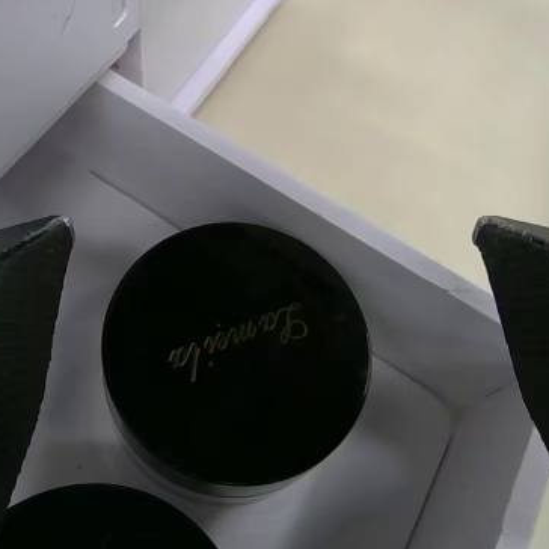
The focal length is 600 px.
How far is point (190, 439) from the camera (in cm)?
10.1
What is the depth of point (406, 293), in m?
0.12
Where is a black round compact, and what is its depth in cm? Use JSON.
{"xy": [239, 349], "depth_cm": 10.9}
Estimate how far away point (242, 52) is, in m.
0.23
